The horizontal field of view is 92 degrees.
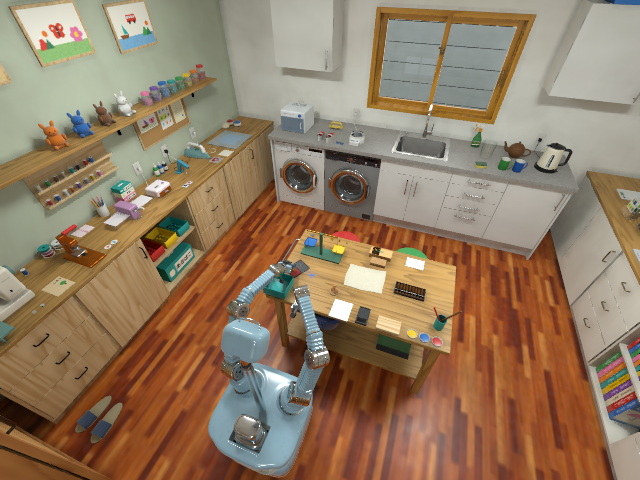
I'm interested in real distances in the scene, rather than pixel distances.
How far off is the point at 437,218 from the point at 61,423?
140.81 inches

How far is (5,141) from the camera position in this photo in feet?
6.099

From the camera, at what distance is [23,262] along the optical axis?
2.102 m

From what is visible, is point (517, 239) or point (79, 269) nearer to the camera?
point (79, 269)

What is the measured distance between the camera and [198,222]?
2.970 metres

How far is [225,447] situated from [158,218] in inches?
67.36

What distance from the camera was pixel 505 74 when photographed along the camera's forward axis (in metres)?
2.803

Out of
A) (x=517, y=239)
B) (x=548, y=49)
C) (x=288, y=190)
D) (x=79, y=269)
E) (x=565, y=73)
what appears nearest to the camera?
(x=79, y=269)

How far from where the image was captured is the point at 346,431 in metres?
2.086

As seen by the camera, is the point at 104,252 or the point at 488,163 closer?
the point at 104,252

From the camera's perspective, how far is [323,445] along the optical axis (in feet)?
6.650

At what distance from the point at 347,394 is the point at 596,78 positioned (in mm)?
3011

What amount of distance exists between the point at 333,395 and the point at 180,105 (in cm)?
296.6

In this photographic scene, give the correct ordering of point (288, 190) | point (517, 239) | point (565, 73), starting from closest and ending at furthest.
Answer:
point (565, 73)
point (517, 239)
point (288, 190)

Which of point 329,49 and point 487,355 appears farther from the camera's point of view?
point 329,49

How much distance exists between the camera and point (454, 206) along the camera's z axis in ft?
10.258

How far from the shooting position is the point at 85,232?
2347 millimetres

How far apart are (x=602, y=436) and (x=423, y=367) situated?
4.321 feet

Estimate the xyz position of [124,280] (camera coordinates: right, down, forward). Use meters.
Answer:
(-1.455, 0.301, 2.304)

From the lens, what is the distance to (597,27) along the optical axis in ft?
7.092

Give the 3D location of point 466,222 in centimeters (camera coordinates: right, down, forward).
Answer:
(151.3, -18.1, 319.6)

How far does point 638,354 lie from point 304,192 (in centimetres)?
307.5

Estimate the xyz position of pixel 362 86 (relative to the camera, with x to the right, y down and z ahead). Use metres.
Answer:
(0.446, -1.610, 3.248)
